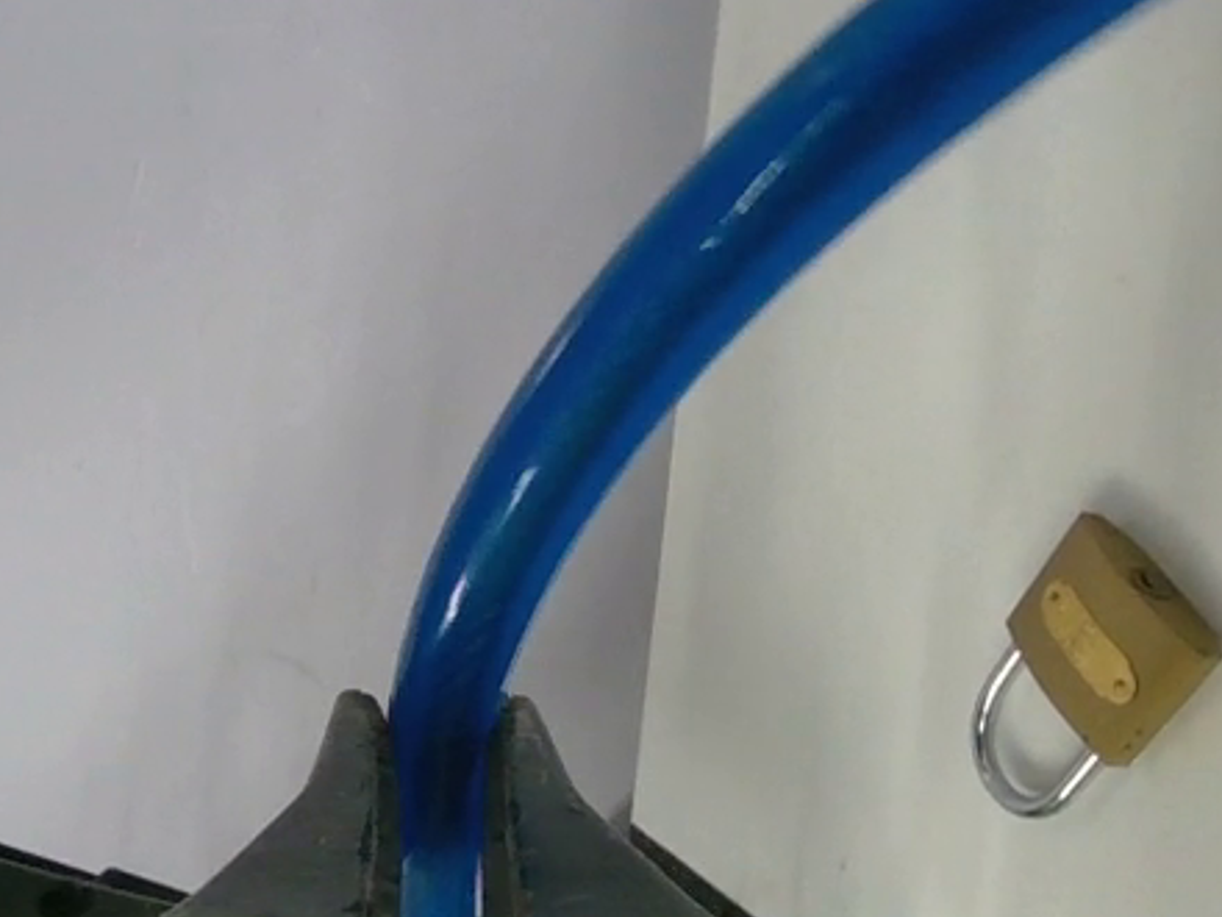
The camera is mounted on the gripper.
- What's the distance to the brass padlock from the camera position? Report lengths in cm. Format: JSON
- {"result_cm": 36.9}
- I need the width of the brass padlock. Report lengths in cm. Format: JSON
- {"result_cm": 6.1}
